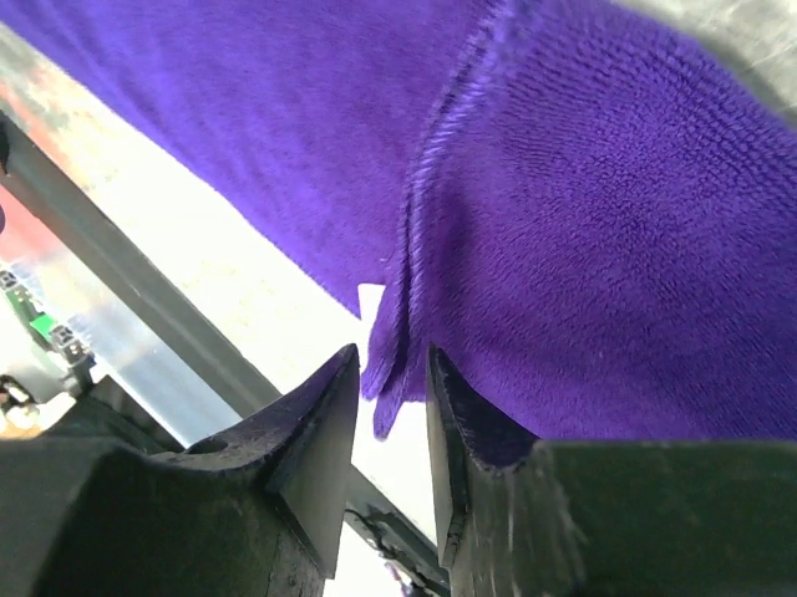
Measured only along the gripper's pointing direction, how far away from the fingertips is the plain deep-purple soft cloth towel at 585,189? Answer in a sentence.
The gripper's remaining advance to be level with the plain deep-purple soft cloth towel at 585,189 is 1.4 centimetres.
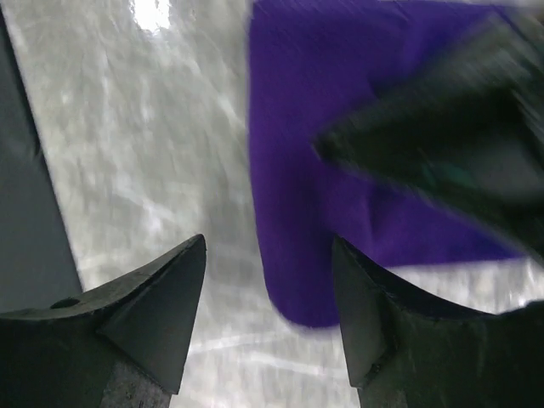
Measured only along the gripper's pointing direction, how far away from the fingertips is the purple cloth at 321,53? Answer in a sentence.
The gripper's remaining advance to be level with the purple cloth at 321,53 is 7.5 centimetres.
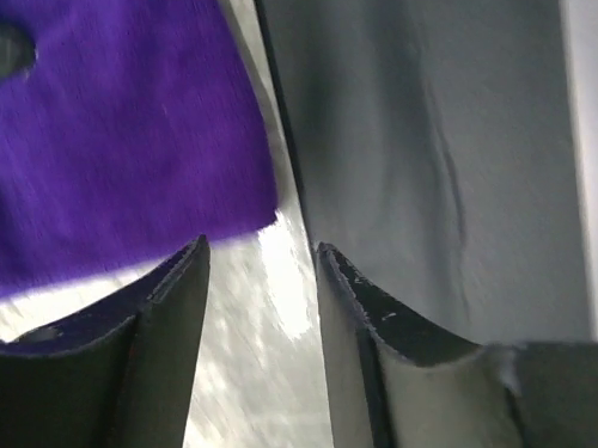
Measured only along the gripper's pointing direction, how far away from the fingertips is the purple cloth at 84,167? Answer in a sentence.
The gripper's remaining advance to be level with the purple cloth at 84,167 is 6.6 centimetres.
